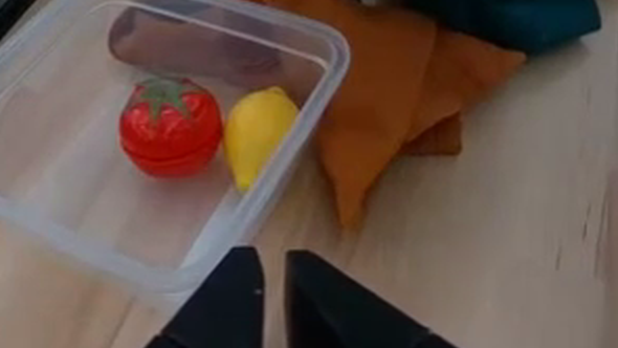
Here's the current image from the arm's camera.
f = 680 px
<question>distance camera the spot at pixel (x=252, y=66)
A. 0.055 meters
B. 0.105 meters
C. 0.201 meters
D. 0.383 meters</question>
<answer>D</answer>
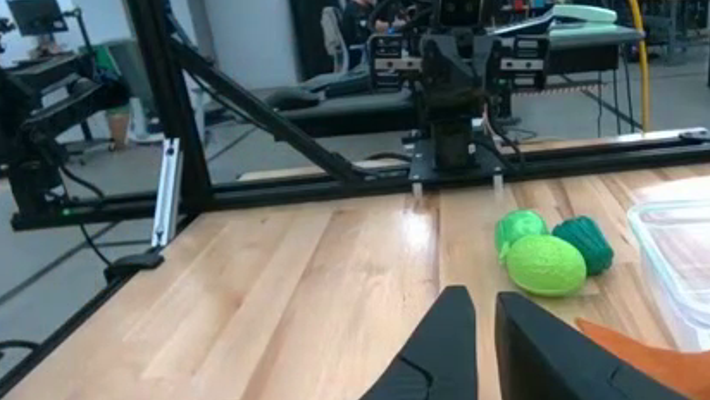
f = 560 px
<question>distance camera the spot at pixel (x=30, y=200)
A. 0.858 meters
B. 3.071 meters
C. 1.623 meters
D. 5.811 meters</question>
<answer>A</answer>
